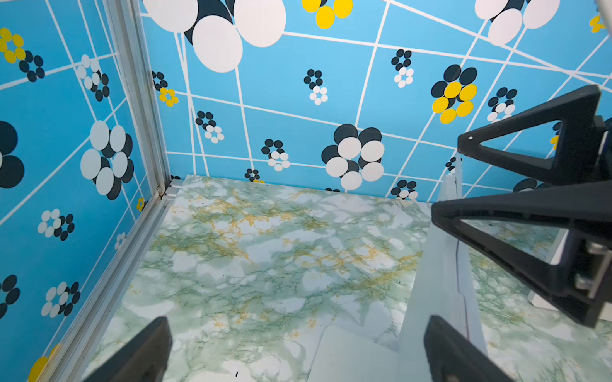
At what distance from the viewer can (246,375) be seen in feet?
1.201

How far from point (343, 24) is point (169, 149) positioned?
46.5 cm

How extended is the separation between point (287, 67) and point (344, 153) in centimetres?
23.0

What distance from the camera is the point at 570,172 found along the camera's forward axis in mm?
189

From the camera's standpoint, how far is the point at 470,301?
172 mm

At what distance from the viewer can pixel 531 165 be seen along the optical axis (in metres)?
0.201

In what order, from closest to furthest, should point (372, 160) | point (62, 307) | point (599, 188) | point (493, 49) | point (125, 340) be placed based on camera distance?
1. point (599, 188)
2. point (125, 340)
3. point (62, 307)
4. point (493, 49)
5. point (372, 160)

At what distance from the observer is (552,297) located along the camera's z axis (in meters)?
0.139

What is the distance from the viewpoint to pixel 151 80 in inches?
20.06

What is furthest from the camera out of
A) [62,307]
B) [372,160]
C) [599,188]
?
[372,160]

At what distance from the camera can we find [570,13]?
1.510ft

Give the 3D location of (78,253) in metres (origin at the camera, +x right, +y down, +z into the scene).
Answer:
(-0.389, 0.100, 0.425)

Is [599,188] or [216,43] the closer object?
[599,188]

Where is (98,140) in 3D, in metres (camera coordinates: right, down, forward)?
(-0.364, -0.084, 0.431)

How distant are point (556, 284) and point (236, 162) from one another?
0.598 metres

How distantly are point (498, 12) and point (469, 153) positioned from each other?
40.7 centimetres

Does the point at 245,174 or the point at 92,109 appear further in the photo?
the point at 245,174

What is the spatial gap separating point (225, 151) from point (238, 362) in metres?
0.419

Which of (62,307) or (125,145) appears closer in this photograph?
(62,307)

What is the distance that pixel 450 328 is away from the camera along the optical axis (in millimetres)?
89

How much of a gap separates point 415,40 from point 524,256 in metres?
0.451

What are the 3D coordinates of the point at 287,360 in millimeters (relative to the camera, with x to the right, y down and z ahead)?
(-28, 235, 391)

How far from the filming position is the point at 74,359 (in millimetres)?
375
